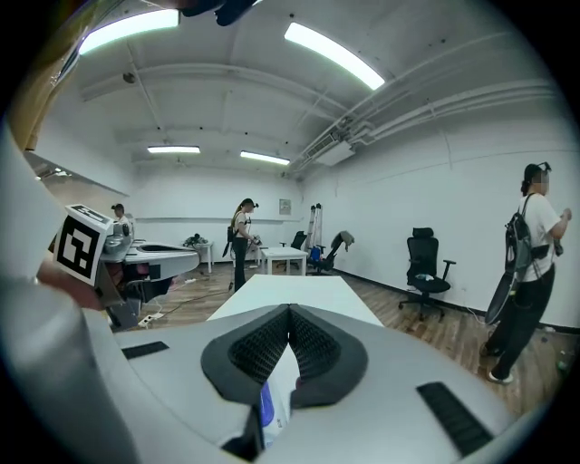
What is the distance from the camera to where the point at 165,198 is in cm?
302.7

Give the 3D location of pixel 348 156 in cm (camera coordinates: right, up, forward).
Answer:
(128.6, 180.3, 268.0)

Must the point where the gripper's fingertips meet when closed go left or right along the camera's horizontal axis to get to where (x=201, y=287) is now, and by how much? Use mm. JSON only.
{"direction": "left", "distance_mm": 1630}

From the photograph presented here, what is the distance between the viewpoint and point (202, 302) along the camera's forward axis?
67.00 inches

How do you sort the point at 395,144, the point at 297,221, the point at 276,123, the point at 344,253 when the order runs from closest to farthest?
the point at 395,144
the point at 276,123
the point at 344,253
the point at 297,221

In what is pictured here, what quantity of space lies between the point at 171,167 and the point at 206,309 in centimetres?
416.3

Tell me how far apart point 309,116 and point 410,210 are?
2590 mm

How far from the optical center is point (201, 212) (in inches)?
137.96

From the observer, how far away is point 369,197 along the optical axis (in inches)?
100.90

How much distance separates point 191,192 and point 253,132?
7.903 ft

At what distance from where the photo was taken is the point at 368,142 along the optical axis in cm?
204.6

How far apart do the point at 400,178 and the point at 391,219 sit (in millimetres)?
758

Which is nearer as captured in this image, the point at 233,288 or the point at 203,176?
the point at 233,288

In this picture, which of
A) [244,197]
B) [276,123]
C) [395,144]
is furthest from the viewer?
[244,197]

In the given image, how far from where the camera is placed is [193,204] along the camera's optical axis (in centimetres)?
339.7

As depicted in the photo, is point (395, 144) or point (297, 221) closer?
point (395, 144)

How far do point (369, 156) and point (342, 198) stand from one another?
1162mm

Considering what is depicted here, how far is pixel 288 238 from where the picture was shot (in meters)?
4.697

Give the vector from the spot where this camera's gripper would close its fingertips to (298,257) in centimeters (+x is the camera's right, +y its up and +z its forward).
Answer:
(11.0, -23.5, 173.5)

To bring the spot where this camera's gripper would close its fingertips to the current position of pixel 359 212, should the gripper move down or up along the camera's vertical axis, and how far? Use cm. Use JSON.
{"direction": "up", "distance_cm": 58.6}

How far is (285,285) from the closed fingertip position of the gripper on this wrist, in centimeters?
69.6

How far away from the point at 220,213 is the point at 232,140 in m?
2.012

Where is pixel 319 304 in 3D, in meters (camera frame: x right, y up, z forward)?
(0.124, -0.299, 0.558)

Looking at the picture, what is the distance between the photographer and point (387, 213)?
223.5cm

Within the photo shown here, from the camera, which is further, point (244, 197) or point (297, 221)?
point (297, 221)

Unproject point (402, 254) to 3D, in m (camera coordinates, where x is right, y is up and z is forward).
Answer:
(1.940, -0.304, 1.982)

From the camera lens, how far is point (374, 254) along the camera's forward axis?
8.155ft
